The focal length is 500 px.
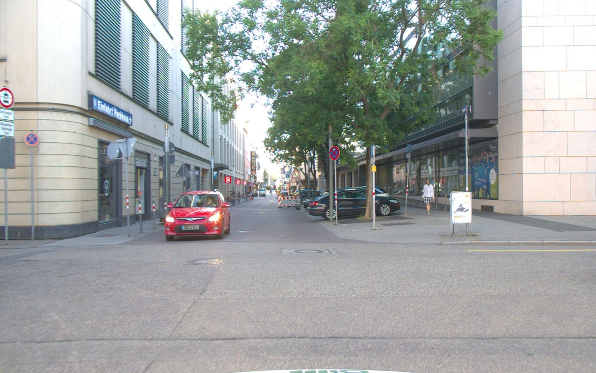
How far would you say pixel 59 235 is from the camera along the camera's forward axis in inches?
657

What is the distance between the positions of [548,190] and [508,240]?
857cm

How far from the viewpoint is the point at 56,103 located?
659 inches

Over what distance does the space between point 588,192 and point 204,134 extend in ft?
114

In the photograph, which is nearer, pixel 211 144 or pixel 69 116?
pixel 69 116

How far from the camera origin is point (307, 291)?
7.27 metres

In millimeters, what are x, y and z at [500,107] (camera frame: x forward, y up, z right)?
(23256, 3345, 9185)

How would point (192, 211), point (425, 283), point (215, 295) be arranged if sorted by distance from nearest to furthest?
point (215, 295) → point (425, 283) → point (192, 211)

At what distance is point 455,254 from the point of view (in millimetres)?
11104

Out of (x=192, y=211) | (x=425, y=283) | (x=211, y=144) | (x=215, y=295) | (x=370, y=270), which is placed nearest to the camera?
(x=215, y=295)

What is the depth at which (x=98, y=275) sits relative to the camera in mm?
8716

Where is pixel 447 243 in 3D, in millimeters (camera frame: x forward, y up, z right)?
(14073, -1593, 4049)

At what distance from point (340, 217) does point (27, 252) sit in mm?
16076

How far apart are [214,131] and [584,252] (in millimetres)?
51164

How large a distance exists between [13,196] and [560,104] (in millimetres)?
21122

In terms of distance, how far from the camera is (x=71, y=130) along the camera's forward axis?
17.0 m

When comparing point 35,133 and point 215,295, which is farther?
point 35,133

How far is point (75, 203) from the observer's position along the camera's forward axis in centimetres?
1720

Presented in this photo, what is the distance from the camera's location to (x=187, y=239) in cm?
1590

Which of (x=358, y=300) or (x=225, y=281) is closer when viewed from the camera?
(x=358, y=300)

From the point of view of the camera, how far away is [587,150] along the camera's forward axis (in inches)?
827

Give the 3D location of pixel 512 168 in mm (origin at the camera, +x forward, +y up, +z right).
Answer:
(22134, 632, 9260)

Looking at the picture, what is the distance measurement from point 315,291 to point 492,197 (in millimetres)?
19222
